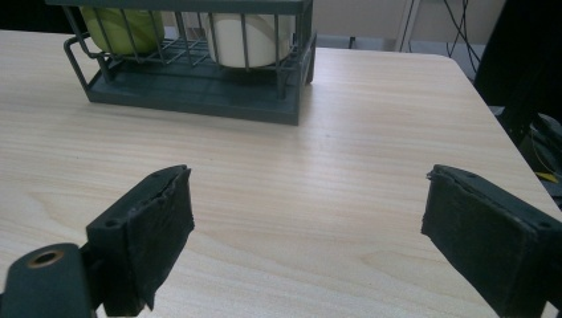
As seen in the photo, which lies farther from the camera: the spot at (374, 66) or the spot at (481, 260)?
The spot at (374, 66).
What is the depth value of the spot at (353, 21)?
1448 mm.
What's the distance from my viewpoint to the spot at (367, 204)?
195 mm.
For this image, determine the depth of the spot at (526, 129).
1167 mm.
Give the 3D distance separating the spot at (526, 129) and the spot at (374, 66).
1185 mm.
How far from the camera would you say the spot at (509, 274) is?
64 mm.
